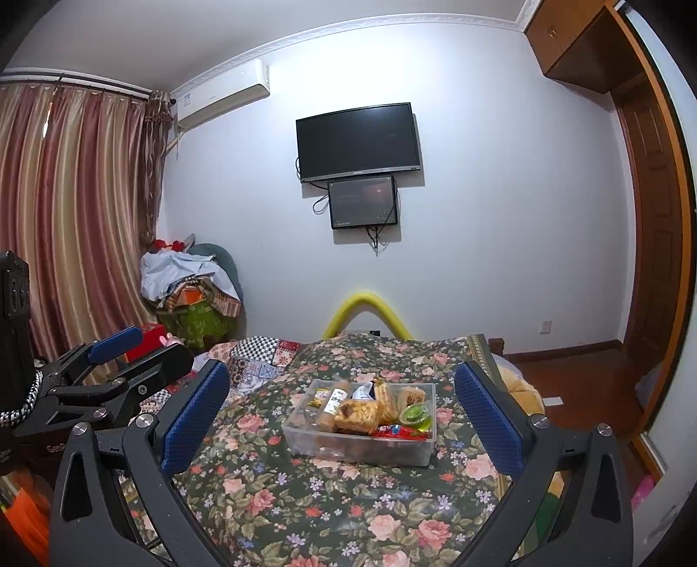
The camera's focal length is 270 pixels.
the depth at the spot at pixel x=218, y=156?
1.73 meters
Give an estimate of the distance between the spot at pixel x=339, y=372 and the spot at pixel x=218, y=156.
1.86 meters
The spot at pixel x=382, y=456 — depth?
0.38 meters
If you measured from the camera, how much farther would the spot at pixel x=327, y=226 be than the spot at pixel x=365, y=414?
1.28 meters
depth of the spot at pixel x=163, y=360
0.12 meters
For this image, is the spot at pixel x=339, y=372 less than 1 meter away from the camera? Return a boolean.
true
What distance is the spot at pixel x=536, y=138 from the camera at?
1.18 meters
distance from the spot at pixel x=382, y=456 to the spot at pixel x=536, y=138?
1.89 meters
